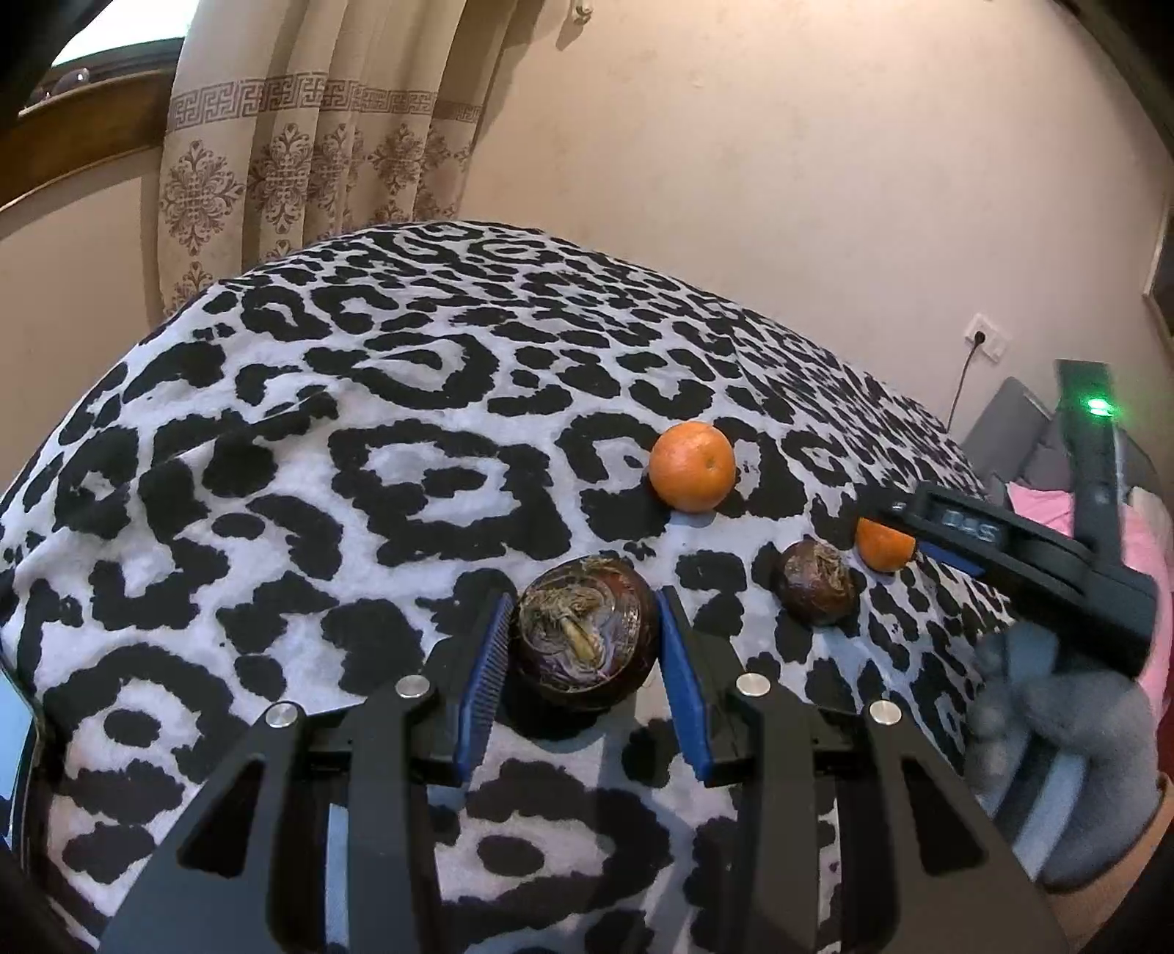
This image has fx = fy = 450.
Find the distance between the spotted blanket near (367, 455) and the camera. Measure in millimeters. 165 mm
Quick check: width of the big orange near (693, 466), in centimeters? 3.9 cm
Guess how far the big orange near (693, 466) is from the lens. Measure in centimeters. 18.6 cm
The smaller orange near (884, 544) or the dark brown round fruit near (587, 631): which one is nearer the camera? the dark brown round fruit
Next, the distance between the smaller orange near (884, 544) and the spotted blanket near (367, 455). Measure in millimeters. 258 mm
